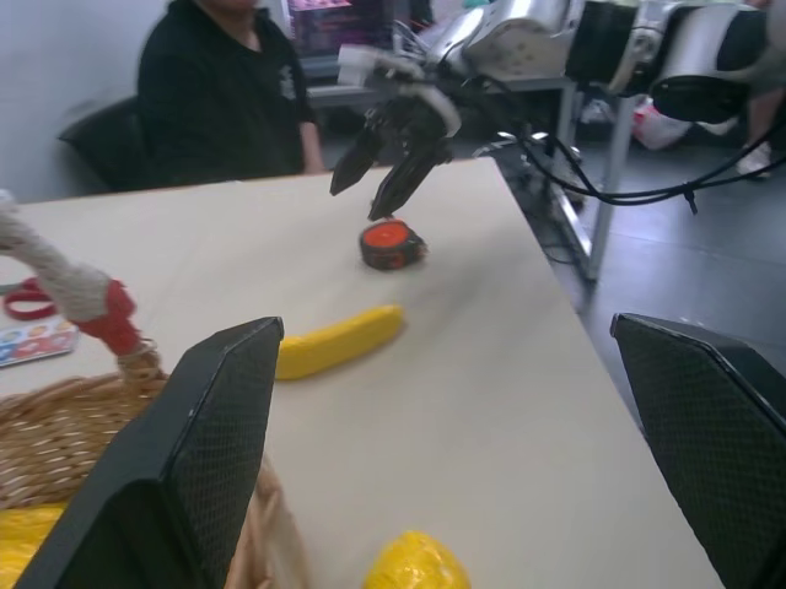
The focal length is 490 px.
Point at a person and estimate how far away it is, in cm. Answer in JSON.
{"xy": [227, 86], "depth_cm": 94.2}
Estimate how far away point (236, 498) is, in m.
0.072
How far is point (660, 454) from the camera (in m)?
0.084
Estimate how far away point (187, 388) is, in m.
0.067
